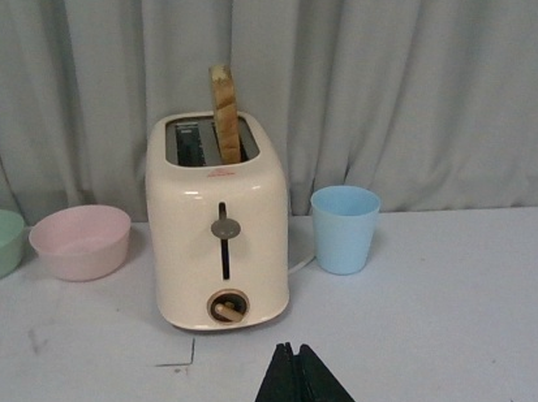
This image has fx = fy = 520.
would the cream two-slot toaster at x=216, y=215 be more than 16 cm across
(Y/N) N.
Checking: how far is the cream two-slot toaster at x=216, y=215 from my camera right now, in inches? 17.4 in from the camera.
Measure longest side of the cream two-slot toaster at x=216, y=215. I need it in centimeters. Maybe 20.1 cm.
